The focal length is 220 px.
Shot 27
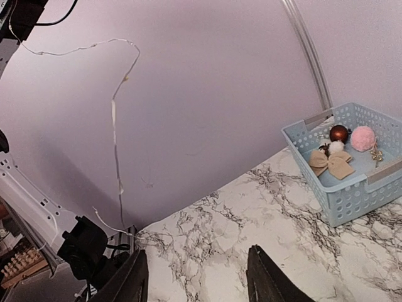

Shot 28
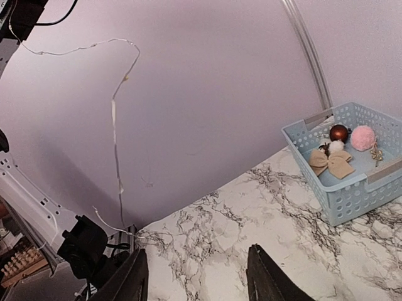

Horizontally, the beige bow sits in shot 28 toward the right.
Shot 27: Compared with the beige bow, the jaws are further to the left in the image.
